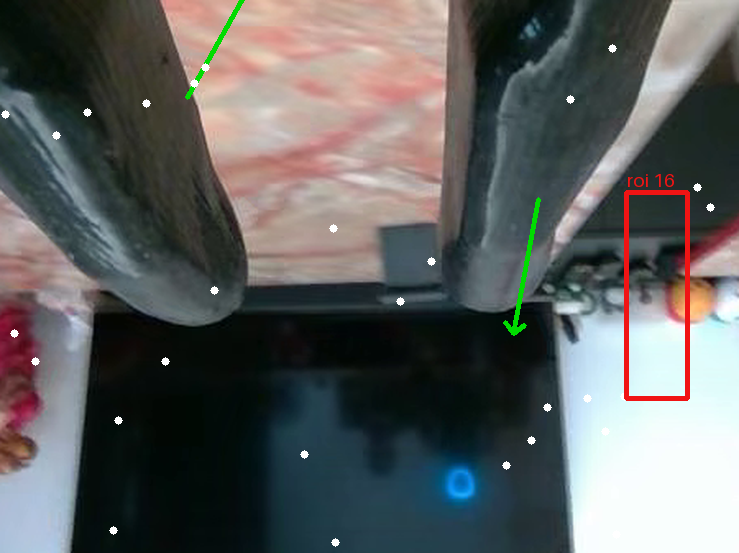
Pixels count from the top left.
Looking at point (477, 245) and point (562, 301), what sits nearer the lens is point (477, 245).
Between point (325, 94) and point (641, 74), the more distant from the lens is point (325, 94).
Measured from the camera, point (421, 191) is 60 cm away.
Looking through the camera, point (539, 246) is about 8 cm away.
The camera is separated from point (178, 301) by 9 cm.
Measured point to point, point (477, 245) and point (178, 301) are 4 cm apart.
